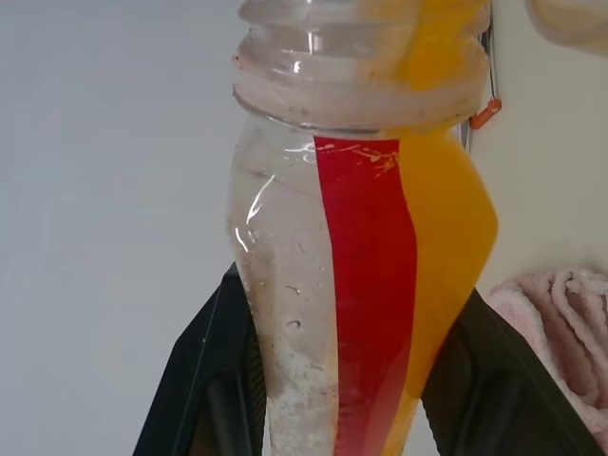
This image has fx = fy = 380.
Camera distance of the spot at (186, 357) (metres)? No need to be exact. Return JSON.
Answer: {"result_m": 0.06}
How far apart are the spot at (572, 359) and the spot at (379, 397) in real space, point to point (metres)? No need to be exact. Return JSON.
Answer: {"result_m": 0.23}
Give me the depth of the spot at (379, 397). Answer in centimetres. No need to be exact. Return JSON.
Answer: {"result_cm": 7}
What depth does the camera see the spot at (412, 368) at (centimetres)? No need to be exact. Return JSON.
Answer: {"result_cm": 7}
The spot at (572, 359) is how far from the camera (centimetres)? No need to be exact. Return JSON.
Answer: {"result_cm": 24}
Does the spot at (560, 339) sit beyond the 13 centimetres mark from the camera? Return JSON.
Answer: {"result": true}
